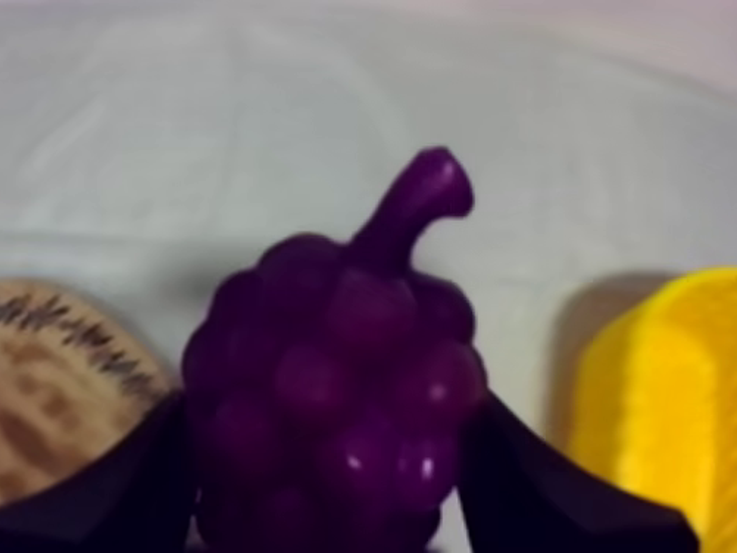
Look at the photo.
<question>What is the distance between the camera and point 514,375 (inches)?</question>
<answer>14.1 in</answer>
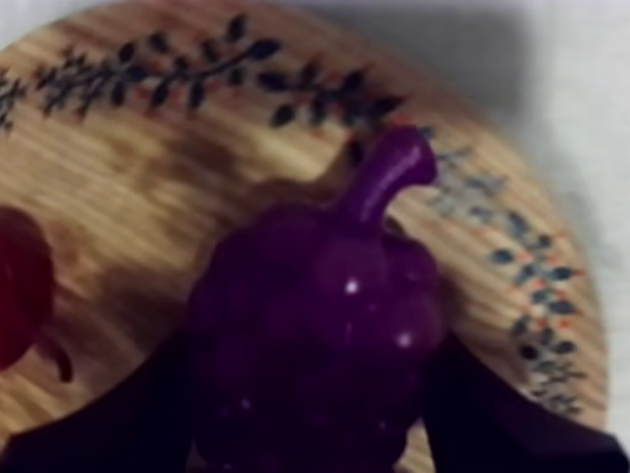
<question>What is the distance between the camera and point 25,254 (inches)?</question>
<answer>5.1 in</answer>
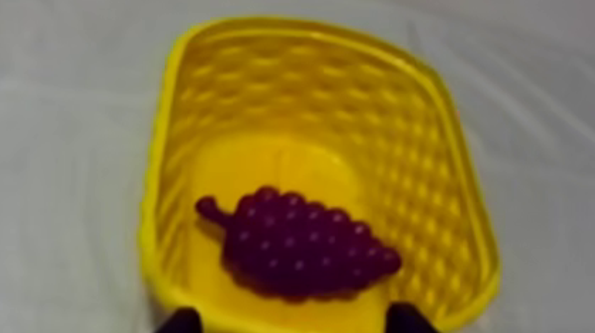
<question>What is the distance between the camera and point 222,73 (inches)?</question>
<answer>14.3 in</answer>
